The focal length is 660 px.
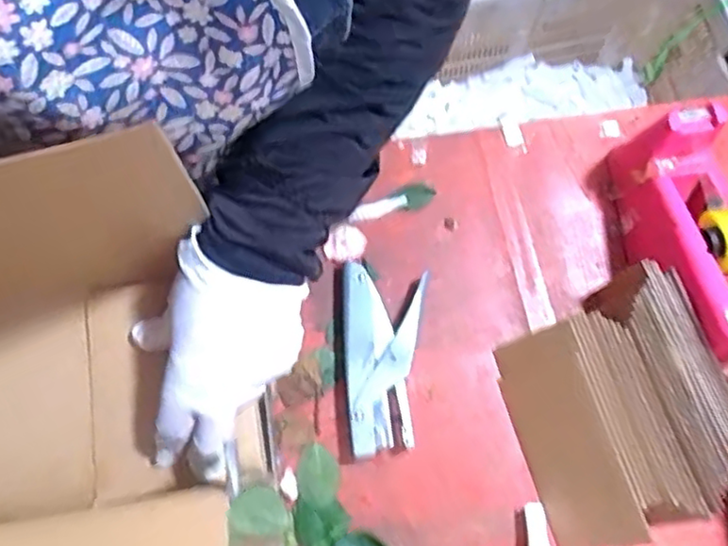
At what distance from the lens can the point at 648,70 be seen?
1.37 metres

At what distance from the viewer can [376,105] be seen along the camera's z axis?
0.38m

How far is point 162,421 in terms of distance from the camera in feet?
1.32

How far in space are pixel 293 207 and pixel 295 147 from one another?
0.113ft

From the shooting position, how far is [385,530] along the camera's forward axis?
52.0cm

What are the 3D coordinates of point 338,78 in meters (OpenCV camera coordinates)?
(-0.014, -0.109, 0.362)

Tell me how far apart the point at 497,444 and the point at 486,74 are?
98.8cm

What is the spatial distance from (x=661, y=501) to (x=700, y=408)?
2.79 inches

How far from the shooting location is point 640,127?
0.58m

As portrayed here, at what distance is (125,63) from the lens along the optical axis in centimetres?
25.6

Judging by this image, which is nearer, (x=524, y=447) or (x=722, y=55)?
(x=524, y=447)

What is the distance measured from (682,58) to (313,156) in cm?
118.9

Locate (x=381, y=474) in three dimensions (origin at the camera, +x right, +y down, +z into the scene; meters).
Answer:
(0.015, 0.159, 0.530)

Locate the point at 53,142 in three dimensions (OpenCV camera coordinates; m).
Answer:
(-0.131, -0.055, 0.283)

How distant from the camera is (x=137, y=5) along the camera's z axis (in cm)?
23.8

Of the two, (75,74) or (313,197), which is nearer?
(75,74)

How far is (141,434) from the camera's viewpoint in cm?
44.6

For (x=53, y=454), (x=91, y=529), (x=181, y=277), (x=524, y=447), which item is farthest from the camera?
(x=524, y=447)

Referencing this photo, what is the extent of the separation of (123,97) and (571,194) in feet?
1.43

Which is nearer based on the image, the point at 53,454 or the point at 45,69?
the point at 45,69

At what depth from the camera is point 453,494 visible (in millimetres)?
519

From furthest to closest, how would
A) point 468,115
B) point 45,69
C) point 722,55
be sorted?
point 468,115
point 722,55
point 45,69

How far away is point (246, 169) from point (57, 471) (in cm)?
23.5
